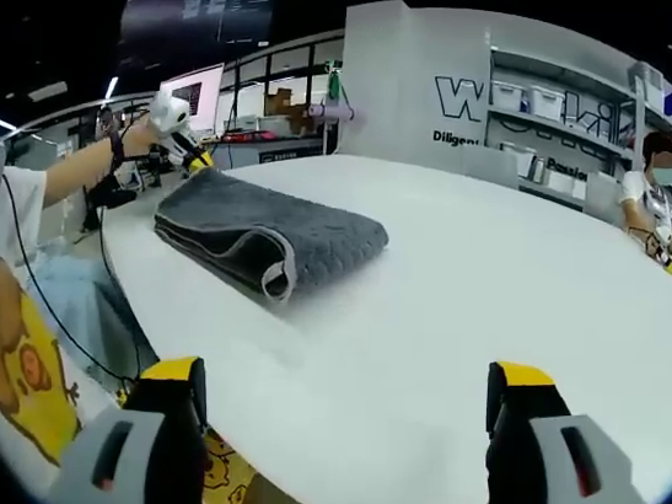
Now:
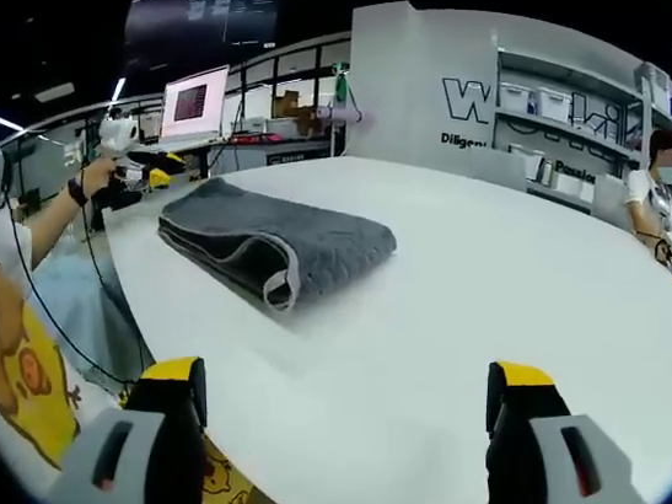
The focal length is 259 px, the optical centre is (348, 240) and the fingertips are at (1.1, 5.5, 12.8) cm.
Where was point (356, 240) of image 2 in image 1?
[350, 235]
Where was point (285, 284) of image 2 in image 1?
[282, 275]
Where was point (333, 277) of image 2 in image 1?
[328, 269]
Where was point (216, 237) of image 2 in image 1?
[213, 233]
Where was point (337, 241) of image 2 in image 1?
[331, 235]
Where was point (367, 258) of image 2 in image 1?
[361, 253]
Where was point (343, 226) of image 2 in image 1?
[337, 222]
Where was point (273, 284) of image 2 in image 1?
[270, 275]
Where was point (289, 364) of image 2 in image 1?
[288, 358]
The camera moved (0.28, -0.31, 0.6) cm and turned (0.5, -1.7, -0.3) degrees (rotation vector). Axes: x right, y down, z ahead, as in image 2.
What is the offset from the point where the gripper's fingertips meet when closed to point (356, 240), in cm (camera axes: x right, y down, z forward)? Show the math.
Same point in image 1: (350, 235)
Lens distortion: small
Corrected for the turn = (350, 235) rotated by (-0.5, 1.7, 0.3) degrees = (358, 237)
Parallax in y = 237 - 240 = -3 px, too small to triangulate
Estimated depth ≈ 26.8 cm
Right of the camera = (x - centre x) · depth / focal length = (356 - 348) · 26.8 / 259 = 0.8 cm
Down from the camera = (y - centre y) · depth / focal length = (240 - 240) · 26.8 / 259 = 0.0 cm
From the fingertips = (right, down, depth) - fingertips = (0.8, 0.0, 26.8) - (1.1, 5.5, 12.8) = (-0.3, -5.5, 14.0) cm
Would the fingertips close on that exact spot? no
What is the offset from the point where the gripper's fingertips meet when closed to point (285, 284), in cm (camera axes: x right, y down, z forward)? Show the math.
Same point in image 1: (282, 275)
Lens distortion: small
Corrected for the turn = (282, 275) rotated by (-0.5, 1.7, 0.3) degrees = (290, 277)
Parallax in y = 277 - 284 = -7 px, too small to triangulate
Estimated depth ≈ 20.1 cm
Right of the camera = (x - centre x) · depth / focal length = (285 - 348) · 20.1 / 259 = -4.9 cm
Down from the camera = (y - centre y) · depth / focal length = (284 - 240) · 20.1 / 259 = 3.4 cm
From the fingertips = (right, down, depth) - fingertips = (-4.9, 3.4, 20.1) - (1.1, 5.5, 12.8) = (-6.0, -2.1, 7.3) cm
Would the fingertips close on that exact spot? no
